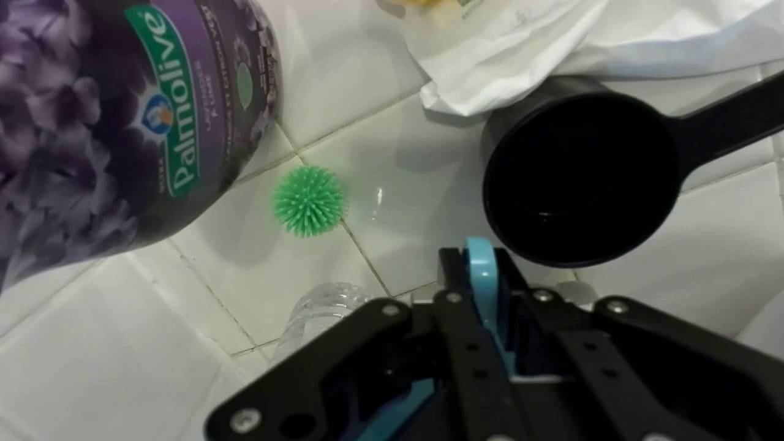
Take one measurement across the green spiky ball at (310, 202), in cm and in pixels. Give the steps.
Physical span ≈ 3.8 cm
Opposite edges: (285, 175), (333, 227)
Span in pixels = √((333 − 285)² + (227 − 175)²) = 71 px
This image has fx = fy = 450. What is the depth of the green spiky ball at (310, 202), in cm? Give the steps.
Depth = focal length × physical span / span in pixels = 450 × 3.8 / 71 = 24.1 cm
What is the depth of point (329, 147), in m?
0.251
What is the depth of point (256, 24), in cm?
20.5
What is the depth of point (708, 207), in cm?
24.4
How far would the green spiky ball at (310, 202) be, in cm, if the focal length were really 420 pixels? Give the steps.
Depth = focal length × physical span / span in pixels = 420 × 3.8 / 71 = 22.5 cm
